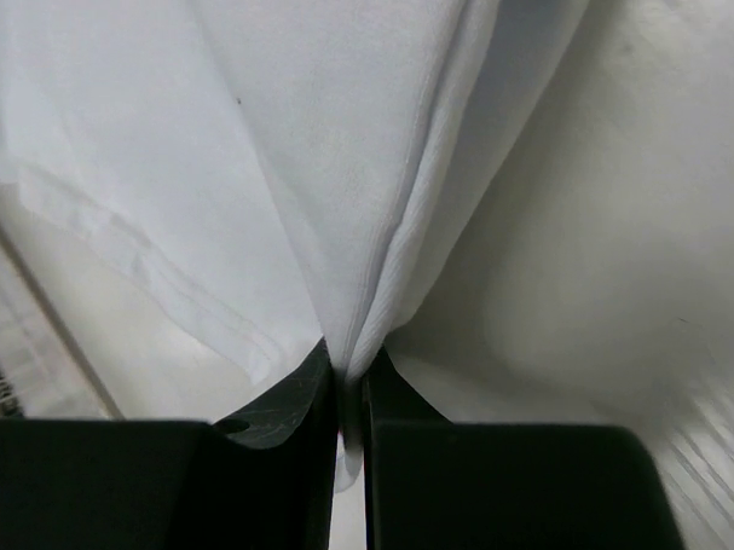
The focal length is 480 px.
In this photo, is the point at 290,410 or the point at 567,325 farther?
the point at 567,325

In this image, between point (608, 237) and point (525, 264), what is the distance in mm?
19

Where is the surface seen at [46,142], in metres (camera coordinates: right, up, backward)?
(-0.169, 0.070, -0.249)

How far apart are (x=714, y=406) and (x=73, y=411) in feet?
1.85

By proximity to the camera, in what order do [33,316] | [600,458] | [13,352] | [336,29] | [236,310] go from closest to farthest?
[600,458] < [336,29] < [236,310] < [33,316] < [13,352]

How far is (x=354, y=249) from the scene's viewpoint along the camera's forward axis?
11.6 centimetres

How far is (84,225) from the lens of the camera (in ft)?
0.81

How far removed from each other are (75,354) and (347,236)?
0.39 m

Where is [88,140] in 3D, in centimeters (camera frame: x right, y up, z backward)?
(-13.1, 6.3, -22.3)

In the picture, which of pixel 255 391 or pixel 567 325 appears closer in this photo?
pixel 567 325

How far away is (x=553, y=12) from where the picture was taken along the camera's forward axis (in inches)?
3.21

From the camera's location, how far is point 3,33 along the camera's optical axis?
0.23m

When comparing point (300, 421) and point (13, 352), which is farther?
point (13, 352)

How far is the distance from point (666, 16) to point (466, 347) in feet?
0.27

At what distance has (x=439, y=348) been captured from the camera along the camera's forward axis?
0.13 meters

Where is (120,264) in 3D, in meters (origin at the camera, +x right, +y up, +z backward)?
(-0.122, 0.005, -0.235)

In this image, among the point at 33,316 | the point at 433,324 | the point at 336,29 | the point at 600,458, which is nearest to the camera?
the point at 600,458

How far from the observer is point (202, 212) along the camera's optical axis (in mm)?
180

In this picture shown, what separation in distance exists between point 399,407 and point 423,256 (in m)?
0.04

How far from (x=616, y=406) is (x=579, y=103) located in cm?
6.5

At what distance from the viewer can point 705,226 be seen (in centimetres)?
8.0

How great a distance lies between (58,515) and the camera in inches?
1.19

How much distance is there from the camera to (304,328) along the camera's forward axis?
0.548ft
